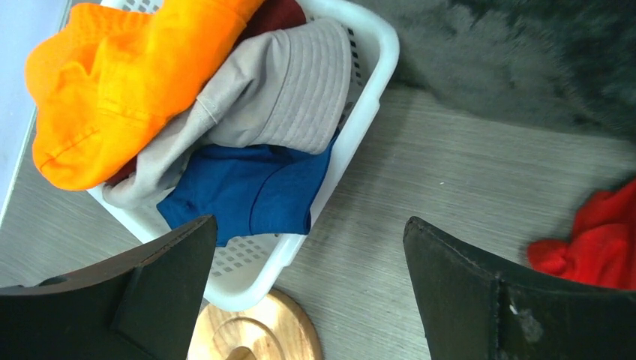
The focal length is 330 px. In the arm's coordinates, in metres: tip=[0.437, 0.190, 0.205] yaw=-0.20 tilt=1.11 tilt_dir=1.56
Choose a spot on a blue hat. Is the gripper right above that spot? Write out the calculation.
Blue hat: at (250, 185)
Spot straight below the gripper: (379, 237)
Gap right in the picture ≈ -0.070 m
Gap up in the picture ≈ 0.035 m
Picture right, in the arm's axes = (cos(yaw), sin(yaw)) = (cos(-0.20), sin(-0.20)) = (0.980, -0.199)
Picture up, in the arm's axes = (-sin(yaw), cos(yaw)) = (0.199, 0.980)
Move = gap right × picture right + gap up × picture up = -0.070 × (0.980, -0.199) + 0.035 × (0.199, 0.980) = (-0.062, 0.048) m
Target = tip + move = (0.437, 0.190) + (-0.062, 0.048) = (0.375, 0.238) m
Length of the move = √((-0.062)² + 0.048²) = 0.078 m
Lined up (within 0.02 m)? 0.078 ≥ 0.02, so no
